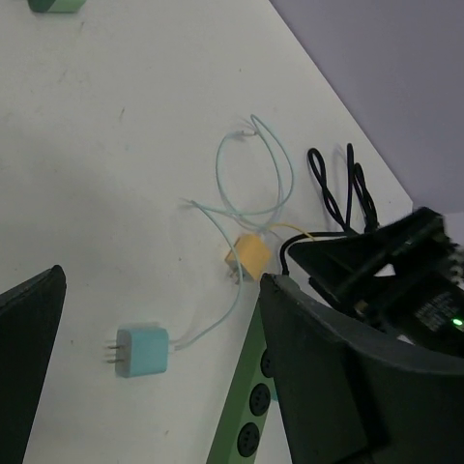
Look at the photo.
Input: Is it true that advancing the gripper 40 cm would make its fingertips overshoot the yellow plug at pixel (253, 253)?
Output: yes
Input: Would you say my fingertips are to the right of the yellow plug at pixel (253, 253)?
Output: no
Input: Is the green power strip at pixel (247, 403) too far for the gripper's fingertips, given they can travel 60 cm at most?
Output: no
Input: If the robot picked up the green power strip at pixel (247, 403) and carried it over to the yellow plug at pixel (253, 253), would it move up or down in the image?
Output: up
